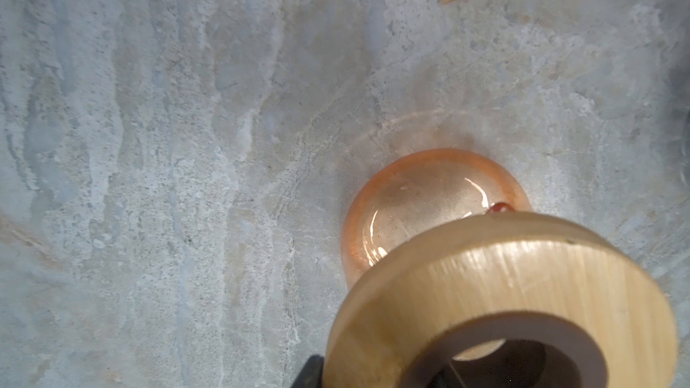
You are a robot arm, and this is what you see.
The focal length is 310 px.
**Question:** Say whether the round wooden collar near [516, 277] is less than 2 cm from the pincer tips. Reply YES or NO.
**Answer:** NO

